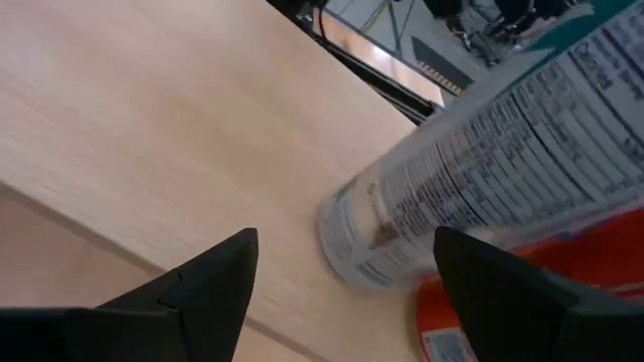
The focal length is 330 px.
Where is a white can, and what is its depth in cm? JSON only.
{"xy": [519, 167], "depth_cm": 9.6}
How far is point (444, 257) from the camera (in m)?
0.100
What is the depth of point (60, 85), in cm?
12.6
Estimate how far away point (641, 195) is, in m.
0.086
